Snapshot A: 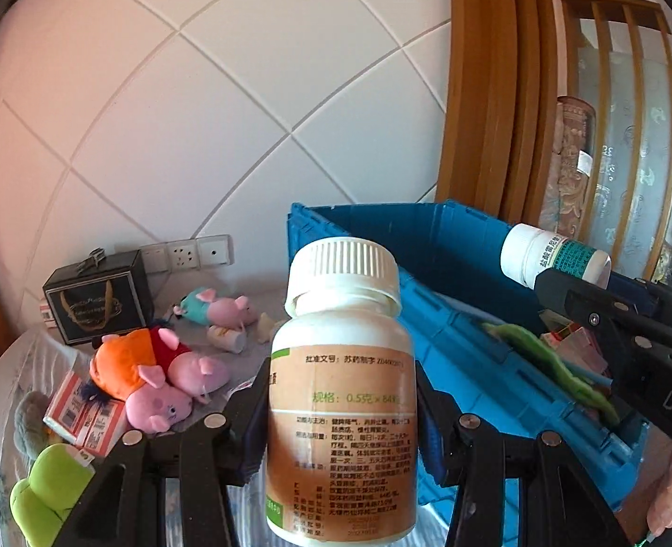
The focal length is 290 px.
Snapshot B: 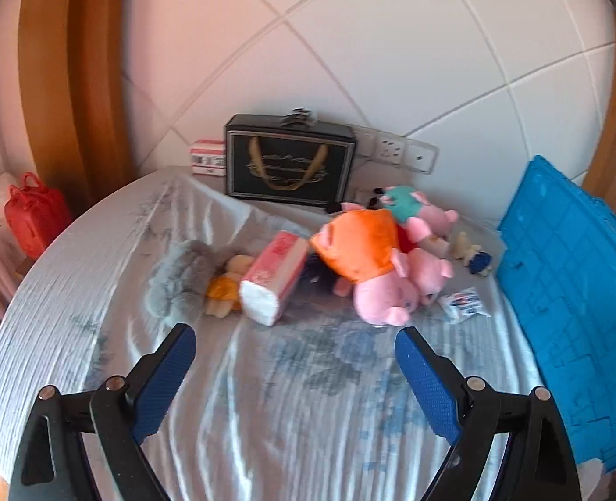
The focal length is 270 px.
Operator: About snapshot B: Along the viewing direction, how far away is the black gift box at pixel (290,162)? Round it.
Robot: roughly 54 cm
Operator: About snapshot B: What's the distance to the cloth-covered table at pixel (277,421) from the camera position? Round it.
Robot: roughly 27 cm
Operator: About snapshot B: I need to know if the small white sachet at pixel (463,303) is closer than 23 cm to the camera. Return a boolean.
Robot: false
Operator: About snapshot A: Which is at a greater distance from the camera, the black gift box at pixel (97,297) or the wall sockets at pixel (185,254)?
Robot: the wall sockets
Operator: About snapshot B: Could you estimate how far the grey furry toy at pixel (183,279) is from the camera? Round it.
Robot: roughly 31 cm
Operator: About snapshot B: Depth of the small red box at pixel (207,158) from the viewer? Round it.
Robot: roughly 63 cm
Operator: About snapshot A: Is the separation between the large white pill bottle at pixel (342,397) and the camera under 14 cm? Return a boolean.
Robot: true
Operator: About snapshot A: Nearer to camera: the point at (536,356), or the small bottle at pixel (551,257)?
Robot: the small bottle at pixel (551,257)
